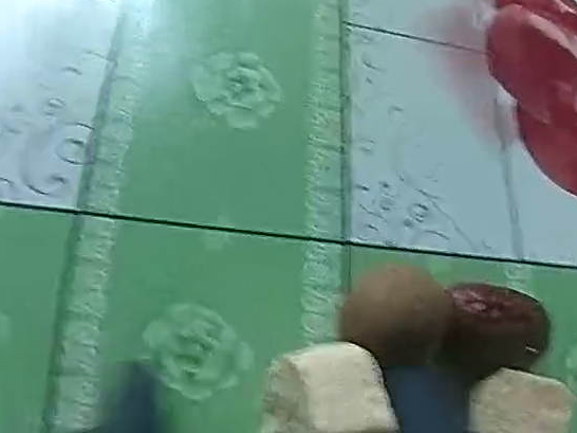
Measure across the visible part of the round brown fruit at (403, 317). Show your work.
True size ≈ 2.2 cm
Edge pixels: (351, 287), (442, 340)
Size in pixels = √((442 - 351)² + (340 - 287)²) = 105 px
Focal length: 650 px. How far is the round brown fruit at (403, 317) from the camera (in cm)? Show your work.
Depth = focal length · true size / size in pixels = 650 · 2.2 / 105 = 13.6 cm
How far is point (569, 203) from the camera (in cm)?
17.4
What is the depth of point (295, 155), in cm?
16.1
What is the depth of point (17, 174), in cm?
14.4
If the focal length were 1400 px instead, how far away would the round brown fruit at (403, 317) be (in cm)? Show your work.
Depth = focal length · true size / size in pixels = 1400 · 2.2 / 105 = 29.3 cm
